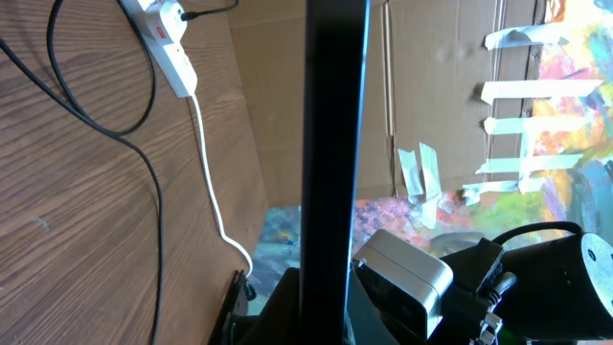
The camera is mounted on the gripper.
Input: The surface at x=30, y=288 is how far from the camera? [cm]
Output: 26.0 cm
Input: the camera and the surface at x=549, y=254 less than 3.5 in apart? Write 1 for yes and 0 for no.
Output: 0
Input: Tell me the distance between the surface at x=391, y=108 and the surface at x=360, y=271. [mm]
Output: 863 mm
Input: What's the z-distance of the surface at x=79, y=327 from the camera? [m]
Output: 0.302 m
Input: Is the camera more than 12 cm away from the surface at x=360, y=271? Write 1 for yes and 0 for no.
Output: 1
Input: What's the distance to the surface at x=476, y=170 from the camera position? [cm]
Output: 102.4 cm
